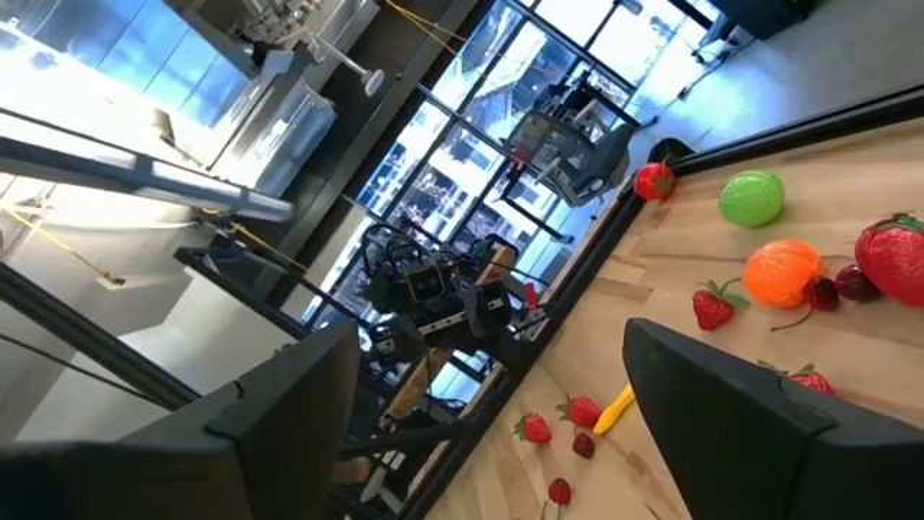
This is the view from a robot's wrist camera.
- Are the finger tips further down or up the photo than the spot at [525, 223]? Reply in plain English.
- The finger tips are further down in the photo.
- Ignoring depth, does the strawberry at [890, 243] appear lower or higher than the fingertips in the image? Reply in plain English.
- In the image, the strawberry at [890, 243] appears higher than the fingertips.
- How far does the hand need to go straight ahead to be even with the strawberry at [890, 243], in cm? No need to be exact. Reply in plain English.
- Along the gripper's pointing direction, the strawberry at [890, 243] lies ahead of the fingertips by 15 cm.
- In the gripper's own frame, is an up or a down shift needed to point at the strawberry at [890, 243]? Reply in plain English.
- In the gripper's own frame, the vertical direction toward the strawberry at [890, 243] is down.
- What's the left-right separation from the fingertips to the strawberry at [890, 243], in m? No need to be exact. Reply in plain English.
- Relative to the jaws, the side-to-side position of the strawberry at [890, 243] is 0.23 m right.
